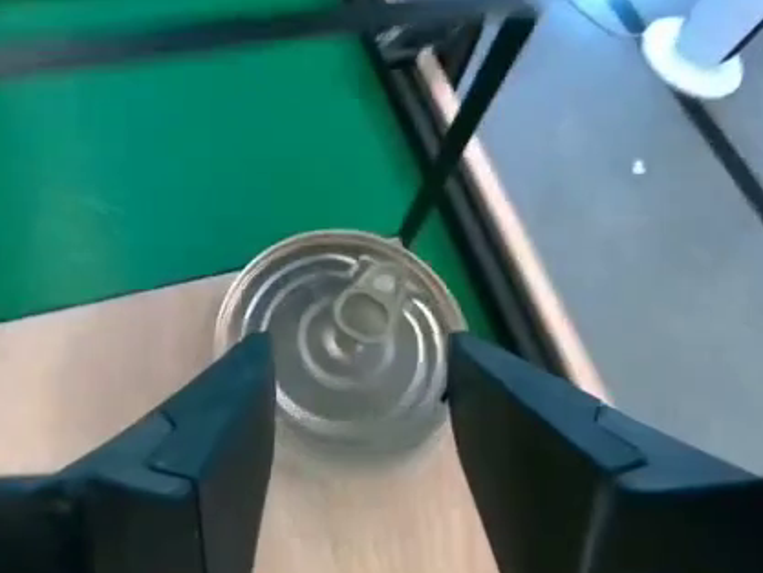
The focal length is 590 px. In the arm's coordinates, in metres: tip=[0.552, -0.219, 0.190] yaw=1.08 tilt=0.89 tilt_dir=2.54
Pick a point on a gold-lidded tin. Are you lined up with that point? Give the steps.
Gold-lidded tin: at (343, 348)
Spot straight below the gripper: (286, 477)
Gap right in the image ~ 0.015 m
Gap up in the image ~ 0.036 m
Image right, in the arm's axes = (cos(yaw), sin(yaw)) = (cos(1.08), sin(1.08)) = (0.471, 0.882)
Image up, in the arm's axes = (-sin(yaw), cos(yaw)) = (-0.882, 0.471)
Move = gap right * image right + gap up * image up = 0.015 * (0.471, 0.882) + 0.036 * (-0.882, 0.471) = (-0.025, 0.030) m
Goal = tip + move = (0.552, -0.219) + (-0.025, 0.030) = (0.527, -0.189) m
Distance to move = sqrt((-0.025)**2 + 0.030**2) = 0.039 m
Lined up (within 0.02 m)? 0.039 >= 0.02, so no
